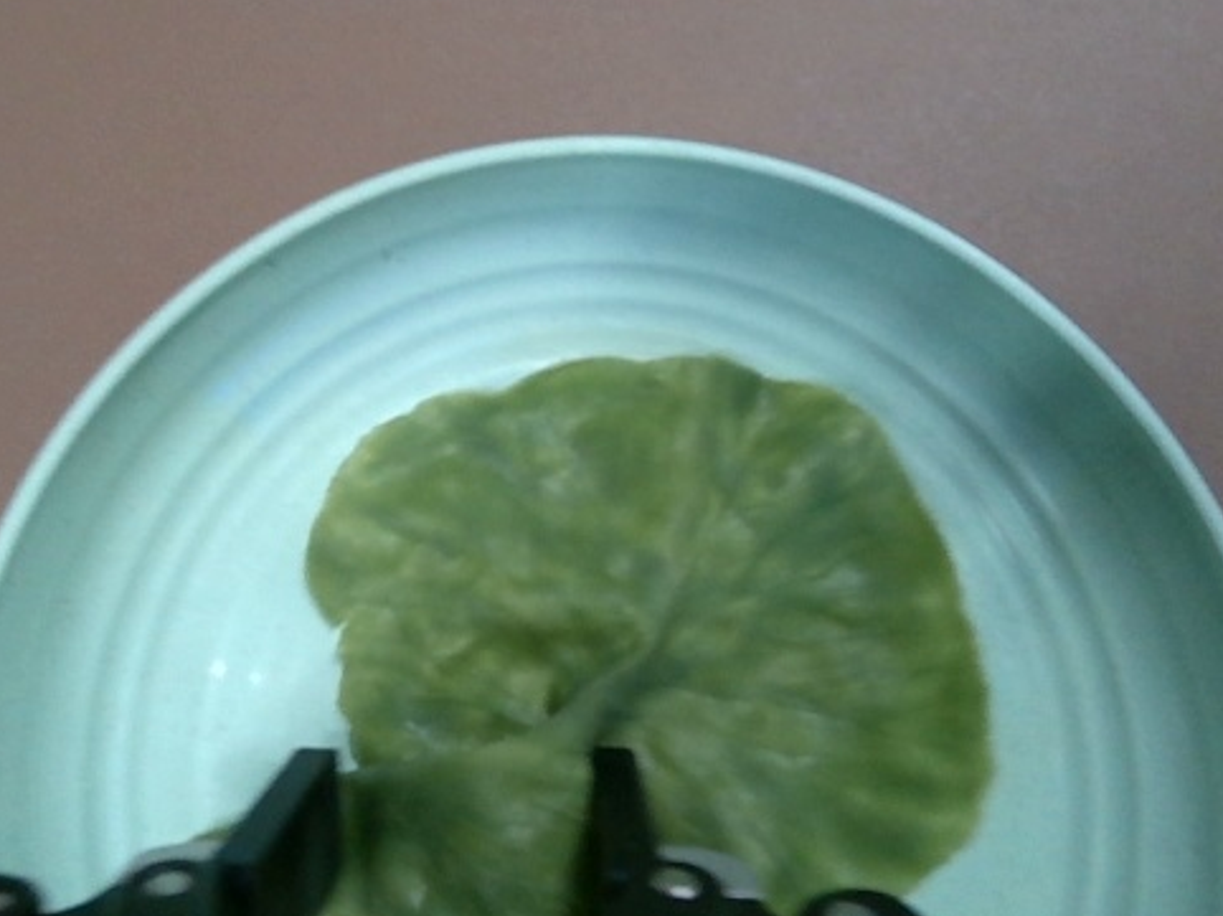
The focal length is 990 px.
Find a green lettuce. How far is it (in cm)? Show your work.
Position in the image: (673, 559)
Edge pixels: (347, 779), (936, 531)
Size in the image = √((936 - 347)² + (779 - 531)²) = 639 px
Actual size ≈ 10.5 cm
Distance from the camera = focal length · actual size / size in the image = 990 · 10.5 / 639 = 16.3 cm
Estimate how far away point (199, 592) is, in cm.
16.2
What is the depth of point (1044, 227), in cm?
19.7
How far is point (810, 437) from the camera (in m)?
0.17
